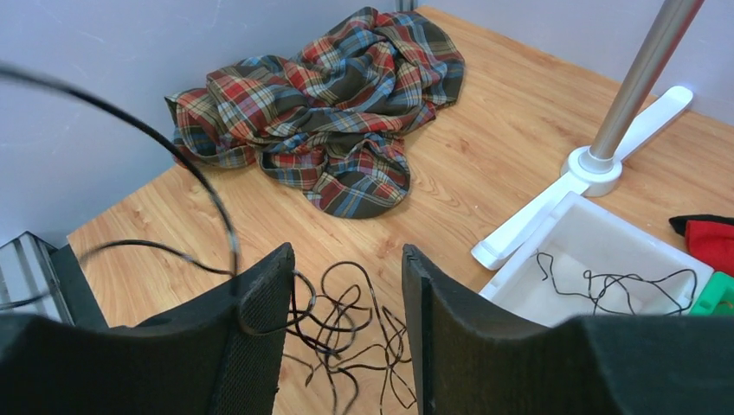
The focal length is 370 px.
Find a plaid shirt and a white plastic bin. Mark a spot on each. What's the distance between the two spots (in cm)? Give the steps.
Plaid shirt: at (312, 114), depth ≈ 45.2 cm
White plastic bin: at (595, 245), depth ≈ 34.7 cm
Gap across the image ≈ 31.7 cm
Depth gap = 45.2 - 34.7 = 10.5 cm
Distance = √(gap across the image² + depth gap²) = √(31.7² + 10.5²) = 33.4 cm
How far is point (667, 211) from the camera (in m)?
0.408
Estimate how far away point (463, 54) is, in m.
0.609
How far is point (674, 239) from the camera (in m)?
0.388
